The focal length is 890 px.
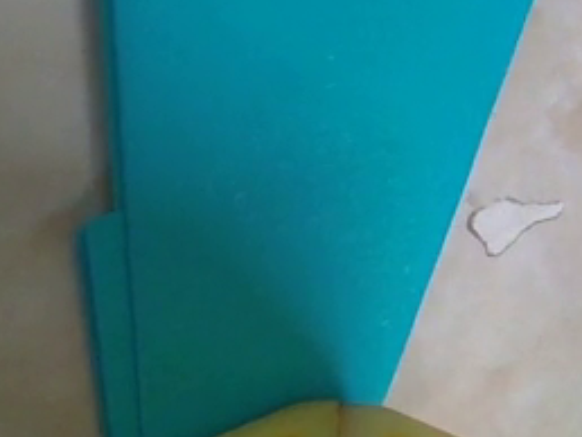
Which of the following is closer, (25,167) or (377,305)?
(25,167)

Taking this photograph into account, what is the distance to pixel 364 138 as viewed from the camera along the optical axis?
3.45 inches

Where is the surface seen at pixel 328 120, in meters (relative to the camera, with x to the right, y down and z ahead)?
(0.004, -0.009, 0.084)

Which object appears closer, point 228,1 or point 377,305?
point 228,1

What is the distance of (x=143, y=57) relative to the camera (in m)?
0.072

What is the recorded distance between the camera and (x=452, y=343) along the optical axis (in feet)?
0.347

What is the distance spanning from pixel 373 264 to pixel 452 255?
0.52 inches

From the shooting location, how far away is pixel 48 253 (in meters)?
0.074

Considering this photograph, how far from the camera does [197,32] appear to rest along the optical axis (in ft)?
0.242

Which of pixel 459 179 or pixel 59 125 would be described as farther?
pixel 459 179

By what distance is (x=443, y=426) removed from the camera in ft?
0.358

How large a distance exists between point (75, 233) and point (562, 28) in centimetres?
6.2

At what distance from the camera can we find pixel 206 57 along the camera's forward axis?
0.075m

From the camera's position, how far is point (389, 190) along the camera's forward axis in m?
0.092

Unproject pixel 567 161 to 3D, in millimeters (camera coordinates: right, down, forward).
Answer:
(35, -7, 110)

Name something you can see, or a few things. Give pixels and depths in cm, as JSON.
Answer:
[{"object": "small white chip", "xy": [515, 224], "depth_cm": 10.7}]

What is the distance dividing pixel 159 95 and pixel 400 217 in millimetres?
32

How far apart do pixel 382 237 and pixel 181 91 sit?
0.096 ft
